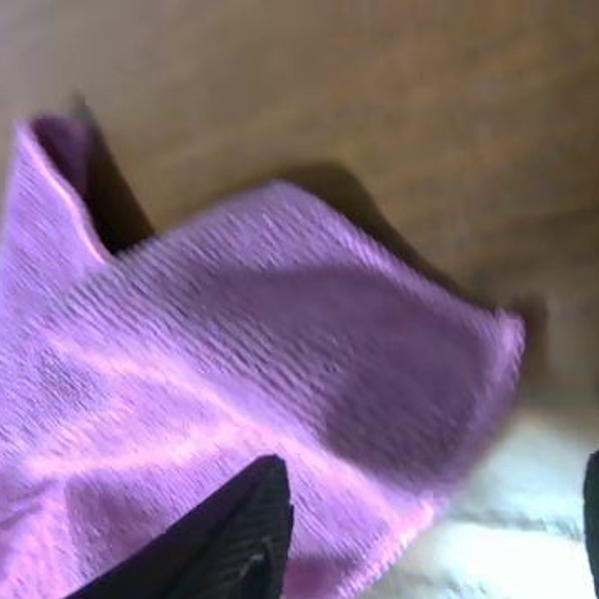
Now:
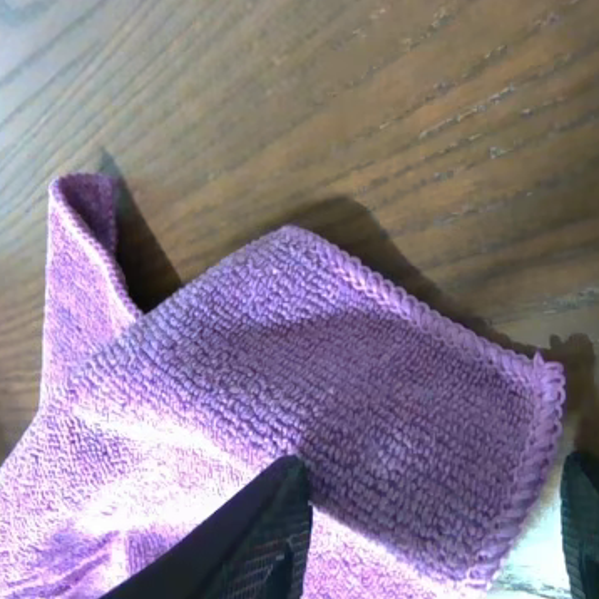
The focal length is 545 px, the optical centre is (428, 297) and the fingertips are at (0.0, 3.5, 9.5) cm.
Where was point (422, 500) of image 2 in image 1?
[396, 427]
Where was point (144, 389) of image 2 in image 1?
[133, 319]
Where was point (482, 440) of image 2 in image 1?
[451, 380]
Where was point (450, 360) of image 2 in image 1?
[426, 313]
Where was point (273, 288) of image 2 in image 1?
[266, 238]
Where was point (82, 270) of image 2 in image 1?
[48, 213]
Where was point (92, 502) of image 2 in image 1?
[48, 438]
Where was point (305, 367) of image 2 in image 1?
[293, 309]
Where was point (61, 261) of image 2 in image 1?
[24, 202]
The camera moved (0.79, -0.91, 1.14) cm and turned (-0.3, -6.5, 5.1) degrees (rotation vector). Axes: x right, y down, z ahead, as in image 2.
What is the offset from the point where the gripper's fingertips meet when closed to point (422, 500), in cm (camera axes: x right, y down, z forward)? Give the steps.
In image 1: (396, 427)
Lens distortion: small
Corrected for the turn = (396, 427) rotated by (0.3, 6.5, -5.1) degrees = (469, 424)
Disparity in y = 424 − 500 = -76 px
Pixels from centre = 424 − 297 = 127 px
Depth = (focal length × move down − pixels from centre × move ahead) ÷ disparity = (545 × (-0.91) − 127 × 1.14) ÷ (-76) = (-495.95 − 144.78) ÷ (-76) = -640.73 ÷ (-76) = 8.4 cm
Right of the camera = (x − centre x) × depth ÷ focal length = (422 − 428) × 8.4 ÷ 545 = -0.1 cm
Down from the camera = (y − centre y) × depth ÷ focal length = (500 − 297) × 8.4 ÷ 545 = 3.1 cm
Offset = (right, down, depth) − fingertips = (-0.1, 3.1, 8.4) − (0.0, 3.5, 9.5) = (-0.1, -0.4, -1.1) cm
Between the fingers? yes
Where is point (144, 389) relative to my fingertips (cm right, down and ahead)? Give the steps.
In image 1: (133, 319)
Lens distortion: small
Corrected for the turn = (133, 319) rotated by (0.3, 6.5, -5.1) degrees = (211, 337)
Disparity in x = 211 − 144 = 67 px
Pixels from centre = 211 − 428 = -217 px
Depth = (focal length × move right − pixels from centre × move ahead) ÷ disparity = (545 × 0.79 − (-217) × 1.14) ÷ 67 = (430.55 − (-247.38)) ÷ 67 = 677.93 ÷ 67 = 10.1 cm
Right of the camera = (x − centre x) × depth ÷ focal length = (144 − 428) × 10.1 ÷ 545 = -5.3 cm
Down from the camera = (y − centre y) × depth ÷ focal length = (389 − 297) × 10.1 ÷ 545 = 1.7 cm
Offset = (right, down, depth) − fingertips = (-5.3, 1.7, 10.1) − (0.0, 3.5, 9.5) = (-5.3, -1.8, 0.6) cm
Between the fingers? no
